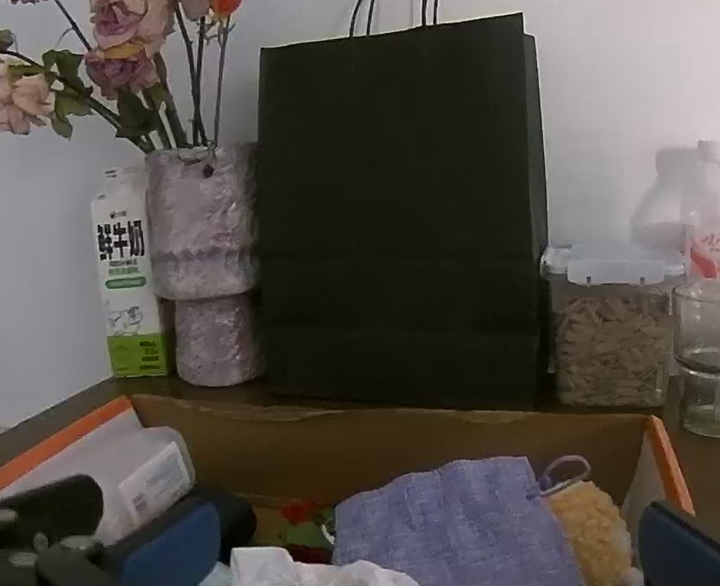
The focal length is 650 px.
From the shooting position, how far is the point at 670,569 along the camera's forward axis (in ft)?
0.340

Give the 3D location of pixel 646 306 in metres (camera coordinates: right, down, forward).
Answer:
(0.230, 0.008, 0.484)

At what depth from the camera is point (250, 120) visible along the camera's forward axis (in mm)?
704

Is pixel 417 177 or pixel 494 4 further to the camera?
pixel 494 4

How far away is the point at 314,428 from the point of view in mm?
372

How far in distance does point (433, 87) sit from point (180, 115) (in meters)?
0.268

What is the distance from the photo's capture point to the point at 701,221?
1.702 feet

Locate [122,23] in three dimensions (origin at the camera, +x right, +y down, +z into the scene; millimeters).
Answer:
(-209, -234, 499)

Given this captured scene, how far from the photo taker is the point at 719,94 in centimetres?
52.3

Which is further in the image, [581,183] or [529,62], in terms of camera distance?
[581,183]

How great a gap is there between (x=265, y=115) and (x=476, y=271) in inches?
9.54

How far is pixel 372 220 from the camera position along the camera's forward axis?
0.555 meters

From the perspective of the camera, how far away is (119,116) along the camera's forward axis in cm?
62.3

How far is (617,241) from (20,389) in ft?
2.989

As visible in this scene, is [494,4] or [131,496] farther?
[494,4]

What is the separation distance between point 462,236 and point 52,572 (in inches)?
18.64

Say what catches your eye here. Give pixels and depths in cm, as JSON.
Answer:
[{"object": "box", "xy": [395, 432], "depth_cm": 35.5}, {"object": "yellow fuzzy toy", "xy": [590, 523], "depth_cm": 25.9}, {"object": "purple cloth pouch", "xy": [473, 549], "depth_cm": 23.8}, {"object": "seed jar", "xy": [612, 332], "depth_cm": 49.9}]

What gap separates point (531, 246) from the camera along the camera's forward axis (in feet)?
1.641
